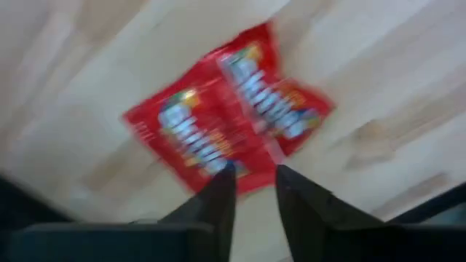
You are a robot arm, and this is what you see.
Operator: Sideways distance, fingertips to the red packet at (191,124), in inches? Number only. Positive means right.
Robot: -1.3
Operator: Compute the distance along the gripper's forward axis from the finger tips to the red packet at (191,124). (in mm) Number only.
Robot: 23
